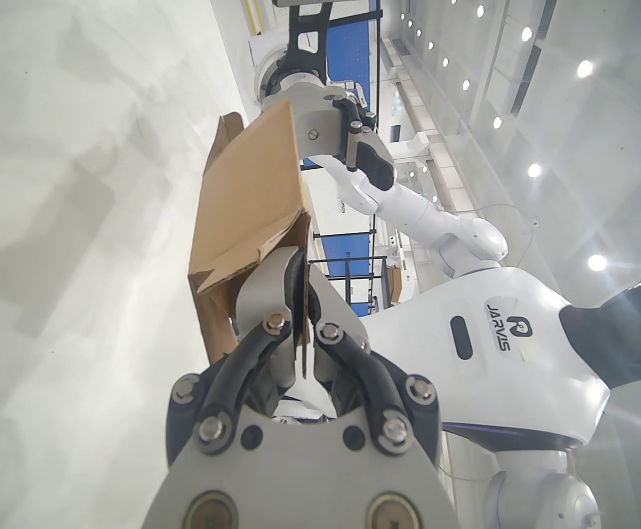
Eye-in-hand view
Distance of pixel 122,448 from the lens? 22.3 cm
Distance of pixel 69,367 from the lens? 18.3 cm
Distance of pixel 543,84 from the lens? 316.6 cm
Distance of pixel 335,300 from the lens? 10.1 cm
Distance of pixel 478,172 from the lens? 467.0 cm
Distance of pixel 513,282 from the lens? 39.0 cm
